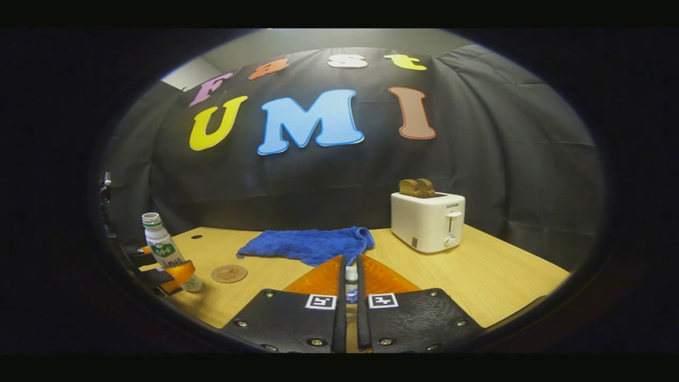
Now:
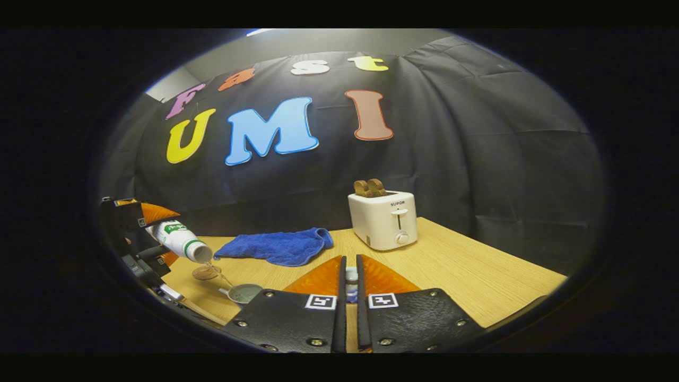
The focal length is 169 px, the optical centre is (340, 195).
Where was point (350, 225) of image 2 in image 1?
[388, 224]
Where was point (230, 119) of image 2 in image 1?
[264, 106]
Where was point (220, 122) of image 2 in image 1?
[253, 110]
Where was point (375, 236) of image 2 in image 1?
[424, 238]
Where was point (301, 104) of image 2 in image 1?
[344, 96]
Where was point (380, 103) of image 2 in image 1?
[423, 102]
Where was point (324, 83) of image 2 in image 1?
[365, 77]
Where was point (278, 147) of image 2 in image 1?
[319, 139]
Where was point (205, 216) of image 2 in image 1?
[229, 209]
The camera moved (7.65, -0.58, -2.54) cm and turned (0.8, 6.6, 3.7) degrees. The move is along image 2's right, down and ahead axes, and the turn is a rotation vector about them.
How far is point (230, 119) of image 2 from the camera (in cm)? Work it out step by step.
Match in image 1: (264, 106)
Lens distortion: too large to triangulate
Depth by eye ≈ 56.2 cm
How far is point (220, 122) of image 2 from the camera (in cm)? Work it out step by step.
Match in image 1: (253, 110)
Lens distortion: too large to triangulate
Depth by eye ≈ 55.9 cm
